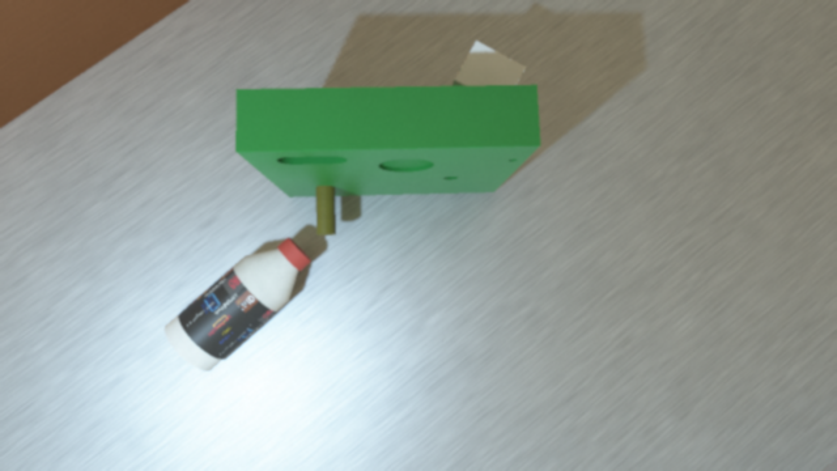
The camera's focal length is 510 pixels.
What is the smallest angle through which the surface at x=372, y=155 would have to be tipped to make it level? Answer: 89 deg.
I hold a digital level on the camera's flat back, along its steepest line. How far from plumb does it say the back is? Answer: 84 deg.
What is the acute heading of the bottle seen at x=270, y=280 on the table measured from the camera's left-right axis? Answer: 43 deg.
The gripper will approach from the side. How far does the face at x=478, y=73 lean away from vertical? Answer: 90 deg.
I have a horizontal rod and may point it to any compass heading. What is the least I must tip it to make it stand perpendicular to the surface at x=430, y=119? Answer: 90 deg.
